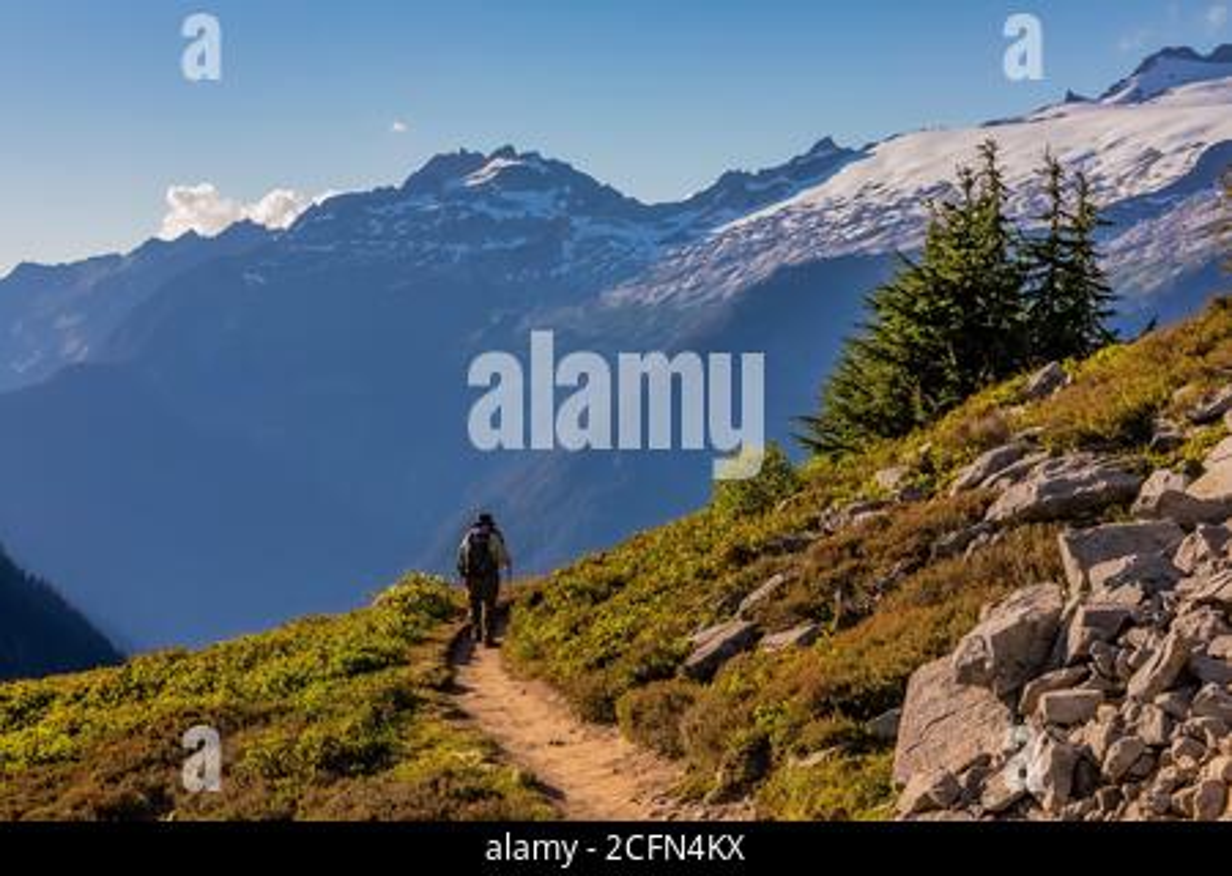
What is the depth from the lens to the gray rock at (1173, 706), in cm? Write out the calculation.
Edges: (1152, 706), (1190, 706)
True span across the view ~ 36.5 cm
Span in pixels = 1190 - 1152 = 38 px
Focal length ~ 1360 px
Distance = focal length * true span / span in pixels = 1360 * 36.5 / 38 = 1306.3 cm
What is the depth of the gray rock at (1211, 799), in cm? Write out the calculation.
Edges: (1191, 799), (1231, 799)
True span across the view ~ 34.4 cm
Span in pixels = 1231 - 1191 = 40 px
Distance = focal length * true span / span in pixels = 1360 * 34.4 / 40 = 1169.6 cm
